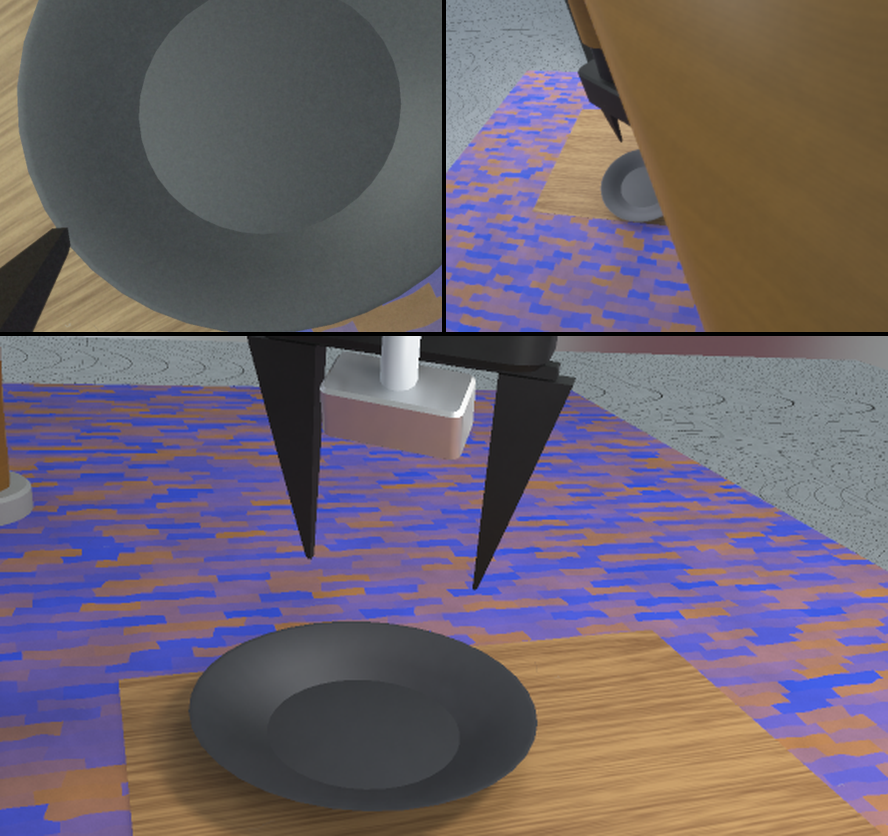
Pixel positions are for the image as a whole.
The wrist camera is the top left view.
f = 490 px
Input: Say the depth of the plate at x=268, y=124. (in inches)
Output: 7.7 in
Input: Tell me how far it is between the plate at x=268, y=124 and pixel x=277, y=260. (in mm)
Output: 63 mm
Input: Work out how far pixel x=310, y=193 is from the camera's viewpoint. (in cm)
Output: 21.0 cm
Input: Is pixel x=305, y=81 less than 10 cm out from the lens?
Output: no
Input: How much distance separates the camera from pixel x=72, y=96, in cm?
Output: 17.9 cm
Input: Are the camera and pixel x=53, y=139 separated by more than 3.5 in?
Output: yes
